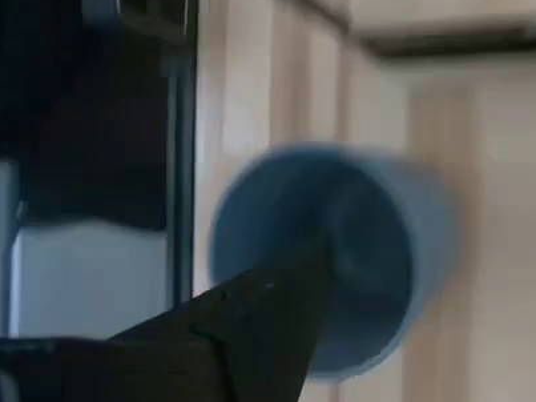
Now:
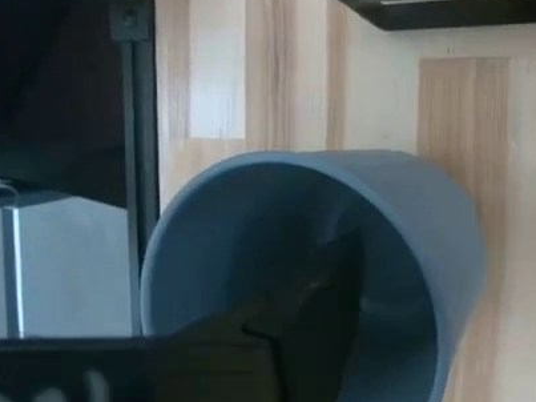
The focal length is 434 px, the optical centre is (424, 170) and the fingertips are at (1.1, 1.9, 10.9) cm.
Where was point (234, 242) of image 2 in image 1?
[270, 220]
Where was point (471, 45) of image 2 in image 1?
[447, 80]
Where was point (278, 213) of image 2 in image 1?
[301, 199]
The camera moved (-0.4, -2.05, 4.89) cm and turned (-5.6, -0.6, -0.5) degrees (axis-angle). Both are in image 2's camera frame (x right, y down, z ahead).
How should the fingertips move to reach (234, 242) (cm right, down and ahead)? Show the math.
Same point in image 1: (270, 220)
Lens distortion: small
Without the rotation = (270, 220) rotated by (5.6, 0.6, 0.5) degrees = (276, 176)
Parallax in y = 176 - 242 = -66 px
Pixels from centre = 176 - 170 = 6 px
Depth = (focal length × move down - pixels from centre × move ahead) / parallax = (434 × (-2.05) - 6 × 4.89) / (-66) = (-889.7 - 29.34) / (-66) = -919.04 / (-66) = 13.9 cm
Right of the camera = (x - centre x) × depth / focal length = (234 - 424) × 13.9 / 434 = -6.1 cm
Down from the camera = (y - centre y) × depth / focal length = (242 - 170) × 13.9 / 434 = 2.3 cm
Offset = (right, down, depth) - fingertips = (-6.1, 2.3, 13.9) - (1.1, 1.9, 10.9) = (-7.2, 0.4, 3.0) cm
Is that point where the fingertips would close? no
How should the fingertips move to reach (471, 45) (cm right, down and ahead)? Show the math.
Same point in image 1: (447, 80)
Lens distortion: small
Without the rotation = (447, 80) rotated by (5.6, 0.6, 0.5) degrees = (453, 35)
Parallax in x = 453 - 471 = -18 px
Pixels from centre = 453 - 424 = 29 px
Depth = (focal length × move right - pixels from centre × move ahead) / parallax = (434 × (-0.4) - 29 × 4.89) / (-18) = (-173.6 - 141.81) / (-18) = -315.41 / (-18) = 17.5 cm
Right of the camera = (x - centre x) × depth / focal length = (471 - 424) × 17.5 / 434 = 1.9 cm
Down from the camera = (y - centre y) × depth / focal length = (45 - 170) × 17.5 / 434 = -5.0 cm
Offset = (right, down, depth) - fingertips = (1.9, -5.0, 17.5) - (1.1, 1.9, 10.9) = (0.8, -6.9, 6.6) cm
Is that point where the fingertips would close? no
